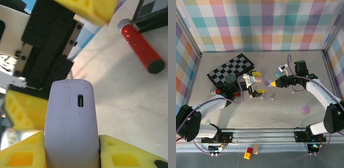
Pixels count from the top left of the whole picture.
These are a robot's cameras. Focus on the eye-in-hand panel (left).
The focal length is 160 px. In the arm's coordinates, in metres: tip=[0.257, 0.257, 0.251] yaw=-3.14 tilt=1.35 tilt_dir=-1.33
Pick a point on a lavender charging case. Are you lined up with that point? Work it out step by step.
Lavender charging case: at (72, 131)
Spot straight below the gripper: (73, 143)
Offset right in the image ~ 0.017 m
Offset up in the image ~ -0.005 m (measured in the arm's xy plane; from this camera angle, the point appears above the landing spot)
Image right, in the arm's axes = (cos(yaw), sin(yaw)) = (cos(-3.14), sin(-3.14)) = (-1.000, -0.002)
Image up, in the arm's axes = (-sin(yaw), cos(yaw)) = (0.002, -1.000)
Move = offset right * image right + offset up * image up = 0.017 * (-1.000, -0.002) + (-0.005) * (0.002, -1.000) = (-0.017, 0.005) m
Goal = tip + move = (0.257, 0.257) + (-0.017, 0.005) = (0.240, 0.262) m
Length of the move = sqrt((-0.017)**2 + 0.005**2) = 0.018 m
Lined up (within 0.02 m)? 0.018 < 0.02, so yes
